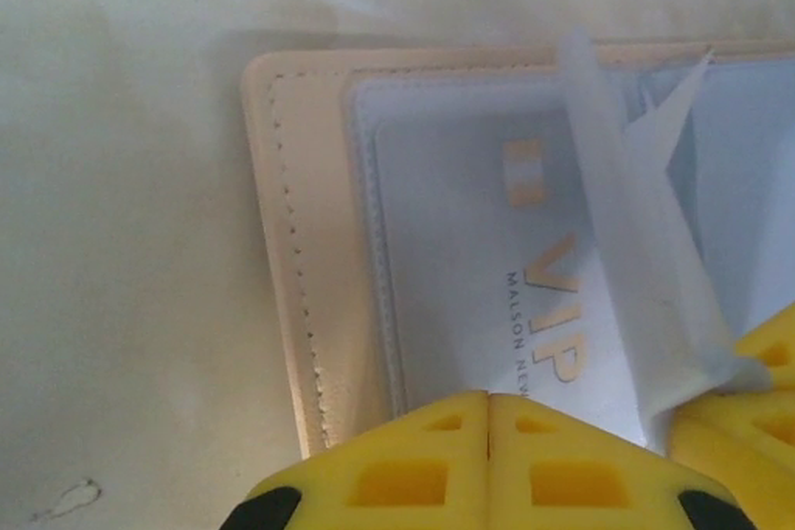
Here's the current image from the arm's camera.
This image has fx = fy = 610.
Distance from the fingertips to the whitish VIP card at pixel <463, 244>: three centimetres.
